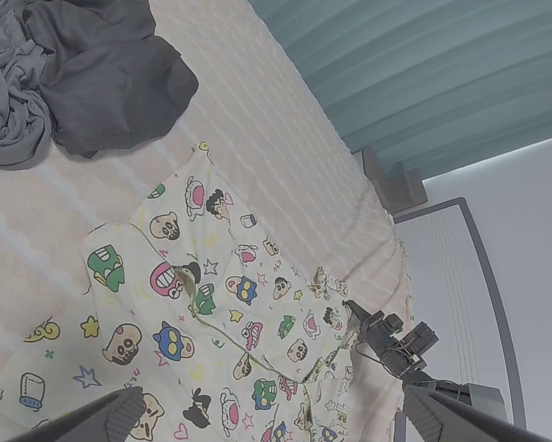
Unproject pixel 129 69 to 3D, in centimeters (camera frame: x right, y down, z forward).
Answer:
(-17.4, -18.8, 29.5)

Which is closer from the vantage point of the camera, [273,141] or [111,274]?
[111,274]

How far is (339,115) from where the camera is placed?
1.576 metres

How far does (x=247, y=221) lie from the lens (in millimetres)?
488

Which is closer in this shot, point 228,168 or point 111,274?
point 111,274

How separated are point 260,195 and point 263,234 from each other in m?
0.094

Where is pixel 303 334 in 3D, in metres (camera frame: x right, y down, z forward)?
(0.052, 0.212, 0.490)

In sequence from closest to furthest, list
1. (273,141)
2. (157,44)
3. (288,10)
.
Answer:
(157,44), (273,141), (288,10)

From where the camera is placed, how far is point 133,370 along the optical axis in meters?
0.241

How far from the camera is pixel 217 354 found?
0.336 metres

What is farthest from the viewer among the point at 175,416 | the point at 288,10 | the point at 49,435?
the point at 288,10

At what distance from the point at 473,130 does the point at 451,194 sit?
1.353ft

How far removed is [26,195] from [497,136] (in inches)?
79.73

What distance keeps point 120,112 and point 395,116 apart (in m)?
1.561

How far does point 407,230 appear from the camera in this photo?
1.470 m

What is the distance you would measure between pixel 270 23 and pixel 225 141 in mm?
1147

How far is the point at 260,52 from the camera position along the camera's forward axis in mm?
867

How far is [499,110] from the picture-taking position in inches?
50.37

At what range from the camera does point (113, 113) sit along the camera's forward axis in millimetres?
285

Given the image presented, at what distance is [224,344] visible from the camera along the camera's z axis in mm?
348

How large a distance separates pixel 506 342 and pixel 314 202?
2.924 ft

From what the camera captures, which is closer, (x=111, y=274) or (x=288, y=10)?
(x=111, y=274)

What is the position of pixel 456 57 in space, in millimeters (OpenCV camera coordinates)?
(914, -860, 1178)
